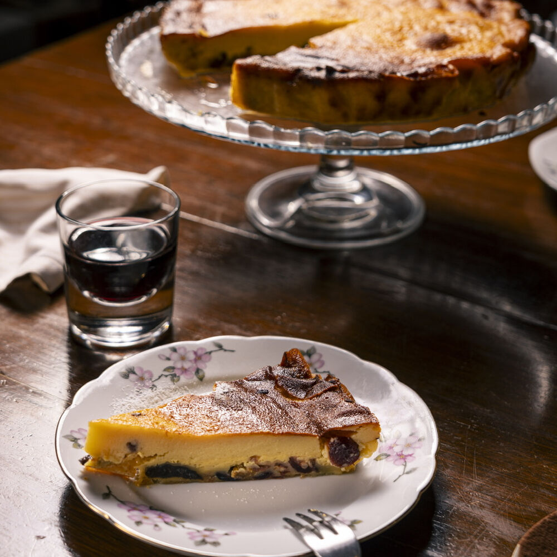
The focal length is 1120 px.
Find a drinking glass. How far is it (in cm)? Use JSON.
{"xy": [119, 260], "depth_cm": 55.7}
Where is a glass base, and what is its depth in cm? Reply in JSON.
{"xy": [334, 205], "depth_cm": 72.9}
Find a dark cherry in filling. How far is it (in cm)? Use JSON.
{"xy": [171, 472], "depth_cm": 48.2}
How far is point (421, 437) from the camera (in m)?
0.490
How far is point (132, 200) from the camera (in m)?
0.674
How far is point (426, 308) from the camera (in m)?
0.624
